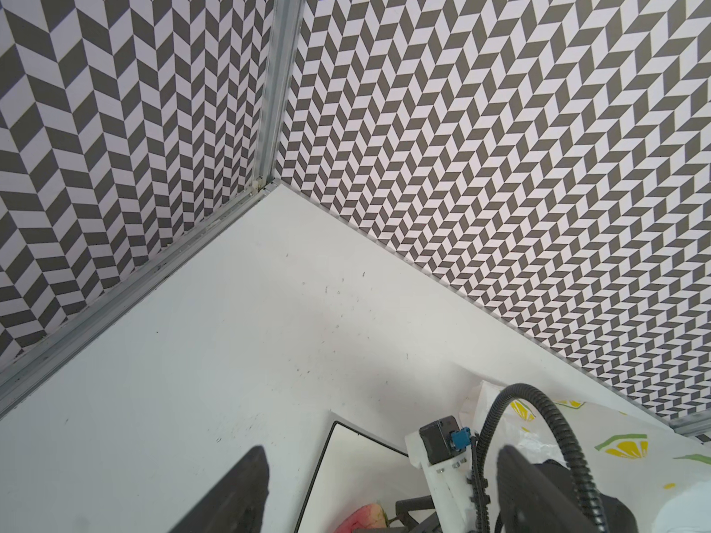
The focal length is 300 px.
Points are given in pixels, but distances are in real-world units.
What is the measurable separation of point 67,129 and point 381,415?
453 mm

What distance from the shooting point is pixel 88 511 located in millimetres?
271

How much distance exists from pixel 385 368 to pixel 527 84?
0.459 m

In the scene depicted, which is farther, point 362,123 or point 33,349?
point 362,123

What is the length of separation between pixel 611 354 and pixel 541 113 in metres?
0.539

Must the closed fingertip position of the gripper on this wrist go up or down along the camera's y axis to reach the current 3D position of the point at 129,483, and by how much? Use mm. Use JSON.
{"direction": "down", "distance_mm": 140}

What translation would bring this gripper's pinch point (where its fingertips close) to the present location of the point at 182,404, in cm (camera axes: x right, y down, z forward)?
(-20.3, 9.2, 25.7)

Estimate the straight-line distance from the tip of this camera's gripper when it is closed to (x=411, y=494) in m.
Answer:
0.363

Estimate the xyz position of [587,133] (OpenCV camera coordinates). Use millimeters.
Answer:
(359, -192, 453)

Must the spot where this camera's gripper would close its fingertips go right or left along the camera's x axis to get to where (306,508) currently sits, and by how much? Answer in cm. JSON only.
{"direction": "left", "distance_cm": 6.1}

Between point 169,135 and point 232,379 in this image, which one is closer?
point 232,379

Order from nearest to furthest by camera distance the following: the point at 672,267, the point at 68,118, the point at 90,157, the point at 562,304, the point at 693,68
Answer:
the point at 68,118 → the point at 90,157 → the point at 693,68 → the point at 672,267 → the point at 562,304

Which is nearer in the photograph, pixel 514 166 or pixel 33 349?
pixel 33 349

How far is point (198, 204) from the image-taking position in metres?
0.541

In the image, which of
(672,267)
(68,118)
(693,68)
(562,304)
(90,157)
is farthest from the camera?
(562,304)

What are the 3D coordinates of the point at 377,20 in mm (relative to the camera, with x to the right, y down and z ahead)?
(35, -340, 471)

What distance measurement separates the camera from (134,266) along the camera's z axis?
1.508ft

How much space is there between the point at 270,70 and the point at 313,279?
0.337m

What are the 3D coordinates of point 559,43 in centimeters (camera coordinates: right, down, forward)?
(27.9, -28.5, 41.3)

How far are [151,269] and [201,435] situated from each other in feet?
0.843

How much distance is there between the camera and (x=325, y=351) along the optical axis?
45.3 centimetres

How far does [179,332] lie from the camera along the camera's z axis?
0.393 m

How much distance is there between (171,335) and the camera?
38.7cm

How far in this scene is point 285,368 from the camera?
0.415 m

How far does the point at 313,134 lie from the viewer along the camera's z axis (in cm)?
60.1

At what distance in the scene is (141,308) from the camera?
0.392 m

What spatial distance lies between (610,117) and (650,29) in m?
0.094
